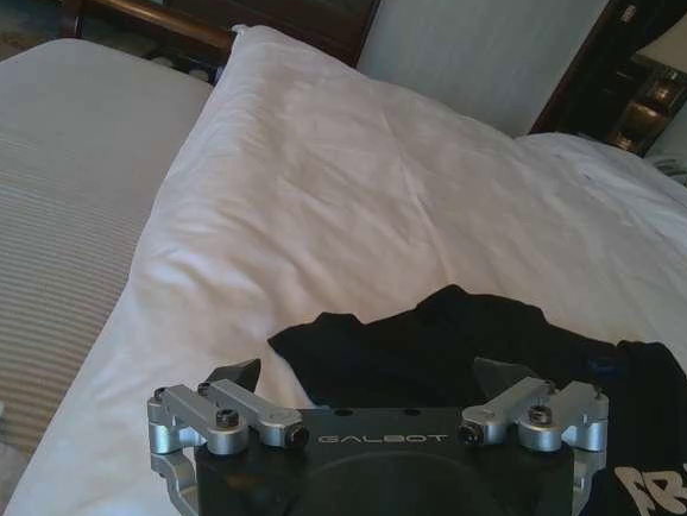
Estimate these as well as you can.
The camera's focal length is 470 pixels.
* **range to the surface at 649,478:** 0.40 meters
* **further back: the surface at 637,432 or the surface at 427,56:** the surface at 427,56
* **range to the surface at 352,99:** 1.07 meters
* **measured distance the surface at 649,478 to the surface at 686,419:** 0.14 meters
* **d(the surface at 352,99, the surface at 637,432):** 0.86 meters
